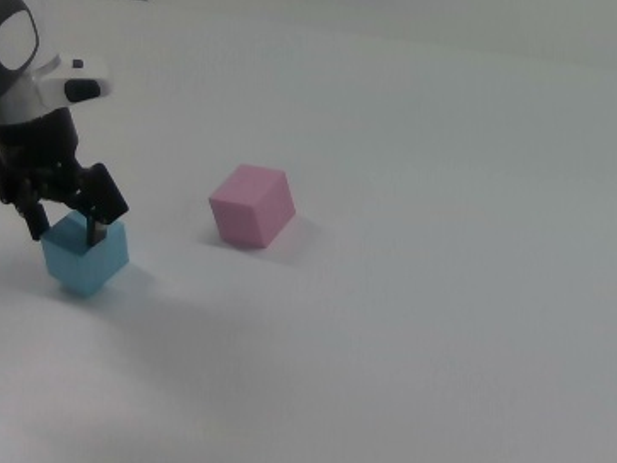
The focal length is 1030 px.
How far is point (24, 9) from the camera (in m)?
0.942
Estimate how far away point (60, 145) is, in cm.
104.0
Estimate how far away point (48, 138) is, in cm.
102.8
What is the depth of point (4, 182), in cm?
110.2
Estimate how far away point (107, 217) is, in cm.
105.9
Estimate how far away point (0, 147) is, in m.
1.032
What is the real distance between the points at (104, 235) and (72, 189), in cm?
5.8
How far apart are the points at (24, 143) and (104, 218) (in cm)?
10.9
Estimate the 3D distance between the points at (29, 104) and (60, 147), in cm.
6.1
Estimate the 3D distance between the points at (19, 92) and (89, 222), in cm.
15.7
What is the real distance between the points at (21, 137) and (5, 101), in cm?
4.3
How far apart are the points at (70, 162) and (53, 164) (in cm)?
1.6
